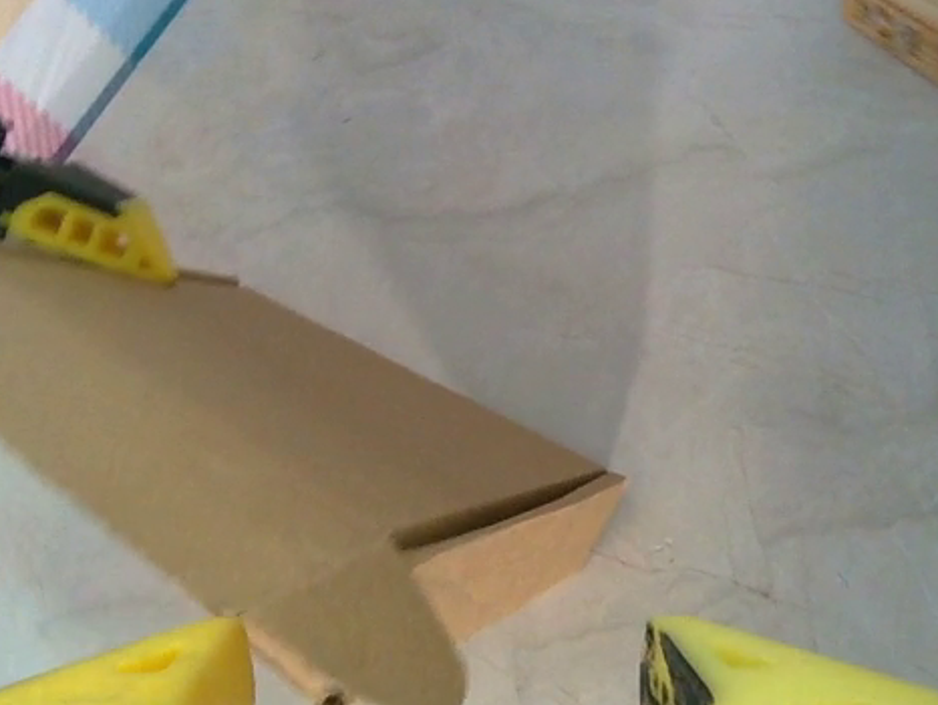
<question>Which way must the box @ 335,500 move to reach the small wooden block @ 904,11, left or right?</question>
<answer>right</answer>
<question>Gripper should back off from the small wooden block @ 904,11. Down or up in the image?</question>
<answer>down</answer>
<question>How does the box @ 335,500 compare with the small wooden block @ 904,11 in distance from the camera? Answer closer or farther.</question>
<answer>closer</answer>
